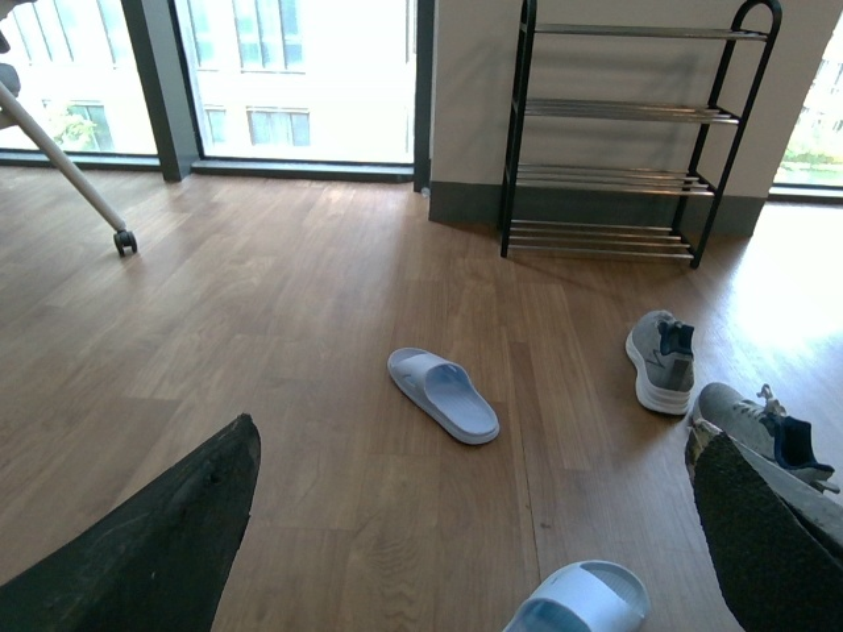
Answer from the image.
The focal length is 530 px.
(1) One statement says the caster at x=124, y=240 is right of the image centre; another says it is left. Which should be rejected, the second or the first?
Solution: the first
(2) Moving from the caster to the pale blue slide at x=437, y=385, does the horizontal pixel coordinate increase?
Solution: yes
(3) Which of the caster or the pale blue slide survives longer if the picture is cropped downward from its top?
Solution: the pale blue slide
